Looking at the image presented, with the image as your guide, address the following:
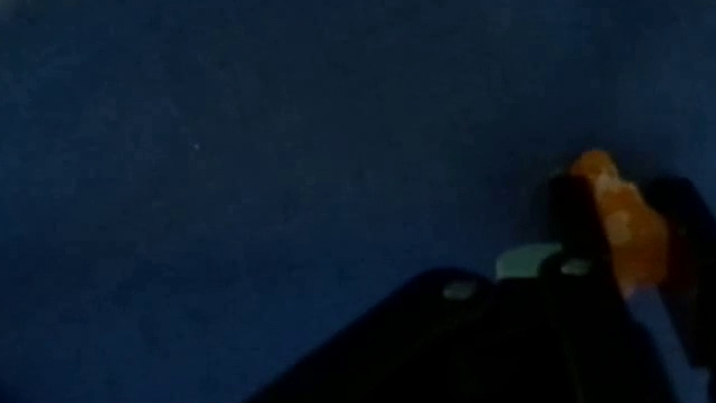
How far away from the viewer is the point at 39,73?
0.607 ft

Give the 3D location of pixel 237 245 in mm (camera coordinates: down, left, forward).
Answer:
(9, 26, 189)

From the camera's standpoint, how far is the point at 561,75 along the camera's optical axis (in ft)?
0.532

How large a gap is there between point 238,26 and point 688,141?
96 mm

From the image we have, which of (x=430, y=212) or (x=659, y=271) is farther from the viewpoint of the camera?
(x=430, y=212)

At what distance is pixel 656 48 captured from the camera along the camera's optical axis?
15.6cm

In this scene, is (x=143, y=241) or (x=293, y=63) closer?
(x=293, y=63)

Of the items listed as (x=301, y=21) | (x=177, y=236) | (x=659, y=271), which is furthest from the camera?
(x=177, y=236)

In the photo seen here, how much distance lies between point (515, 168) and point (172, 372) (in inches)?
3.67

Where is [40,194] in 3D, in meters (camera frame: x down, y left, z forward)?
(-0.002, 0.069, 0.195)

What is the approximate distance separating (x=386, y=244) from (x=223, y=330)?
0.144 feet

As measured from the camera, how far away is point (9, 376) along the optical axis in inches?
8.30

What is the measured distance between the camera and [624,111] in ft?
0.530

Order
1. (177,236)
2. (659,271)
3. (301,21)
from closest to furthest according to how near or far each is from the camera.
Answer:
(659,271) < (301,21) < (177,236)

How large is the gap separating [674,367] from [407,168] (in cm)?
7.3

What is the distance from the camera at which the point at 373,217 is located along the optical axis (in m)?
0.180

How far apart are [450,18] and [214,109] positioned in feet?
0.178

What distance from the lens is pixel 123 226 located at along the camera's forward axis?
0.634ft

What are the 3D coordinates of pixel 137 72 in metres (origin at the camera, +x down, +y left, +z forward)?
(-0.028, 0.046, 0.181)

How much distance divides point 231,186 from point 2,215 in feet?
0.174

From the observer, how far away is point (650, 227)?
0.480 feet

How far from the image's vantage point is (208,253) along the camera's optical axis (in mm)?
191

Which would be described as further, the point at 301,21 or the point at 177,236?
the point at 177,236
